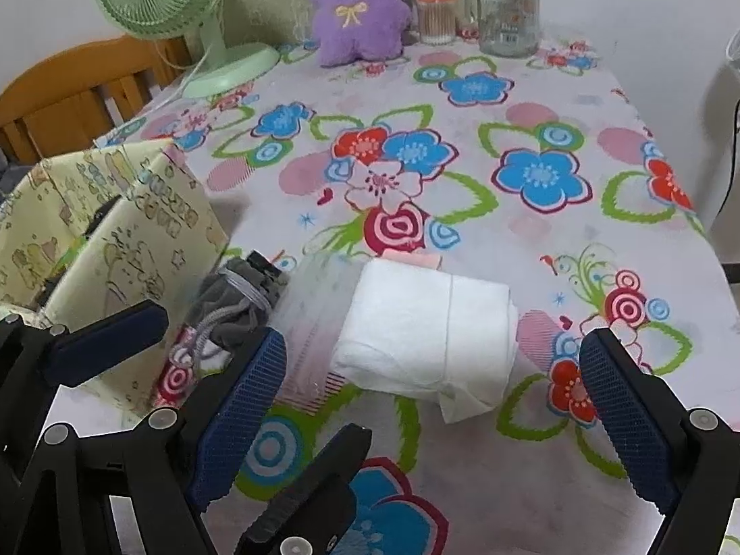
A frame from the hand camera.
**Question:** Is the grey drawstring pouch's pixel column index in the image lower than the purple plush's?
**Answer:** yes

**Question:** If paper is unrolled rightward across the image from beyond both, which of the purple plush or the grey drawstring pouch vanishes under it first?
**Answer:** the grey drawstring pouch

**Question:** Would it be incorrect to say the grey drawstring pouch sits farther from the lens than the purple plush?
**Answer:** yes

